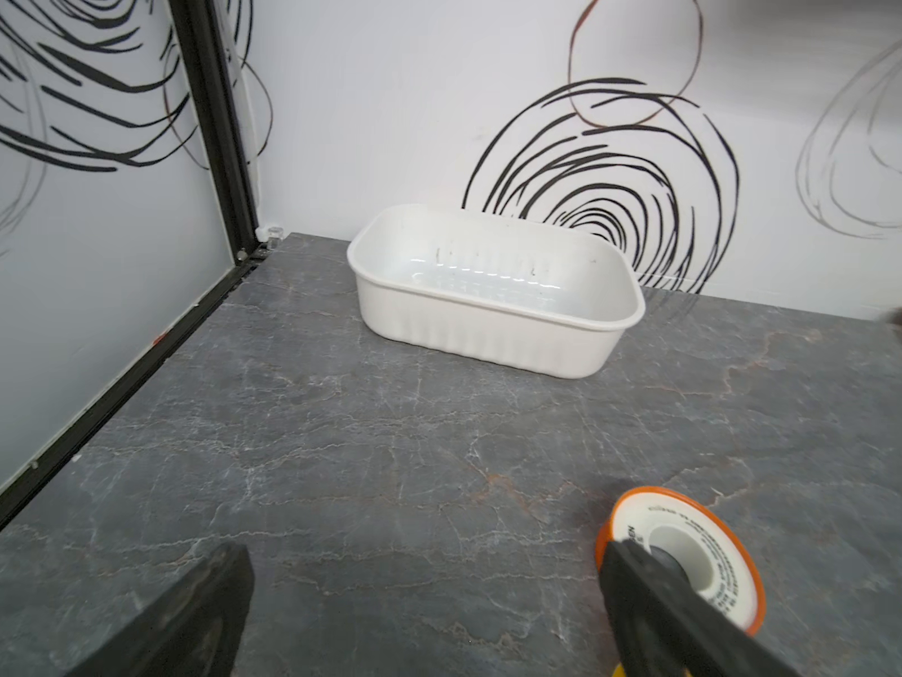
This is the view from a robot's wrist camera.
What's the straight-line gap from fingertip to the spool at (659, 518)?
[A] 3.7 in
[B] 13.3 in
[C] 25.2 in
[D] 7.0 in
D
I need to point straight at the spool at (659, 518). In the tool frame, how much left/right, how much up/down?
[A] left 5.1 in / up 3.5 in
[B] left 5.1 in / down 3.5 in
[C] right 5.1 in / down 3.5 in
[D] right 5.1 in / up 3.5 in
C
